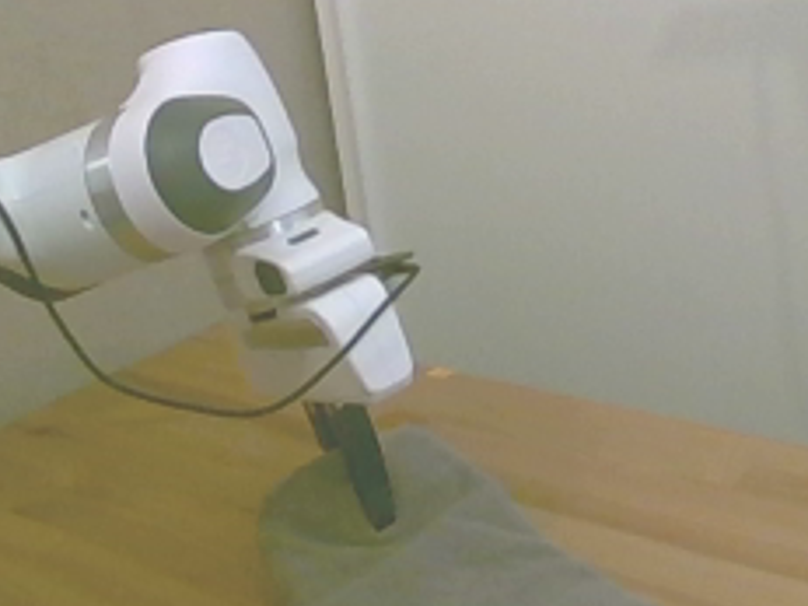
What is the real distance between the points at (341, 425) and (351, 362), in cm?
9.1
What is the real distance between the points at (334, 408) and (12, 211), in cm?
24.3
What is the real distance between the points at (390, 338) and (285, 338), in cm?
10.5
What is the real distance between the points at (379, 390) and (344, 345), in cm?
3.6
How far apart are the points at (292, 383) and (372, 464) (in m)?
0.076
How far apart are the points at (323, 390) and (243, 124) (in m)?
0.186
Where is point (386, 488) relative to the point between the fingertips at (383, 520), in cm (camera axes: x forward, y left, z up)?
-0.8, -0.3, 2.3
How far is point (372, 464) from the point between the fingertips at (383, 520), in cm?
4.4
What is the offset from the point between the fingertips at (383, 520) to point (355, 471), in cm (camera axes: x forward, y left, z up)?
-1.9, 1.8, 3.7
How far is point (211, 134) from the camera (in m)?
0.806
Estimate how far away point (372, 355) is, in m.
0.837
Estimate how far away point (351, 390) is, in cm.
85.5
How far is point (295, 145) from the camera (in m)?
0.903
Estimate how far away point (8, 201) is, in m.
0.824
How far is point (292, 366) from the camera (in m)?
0.921
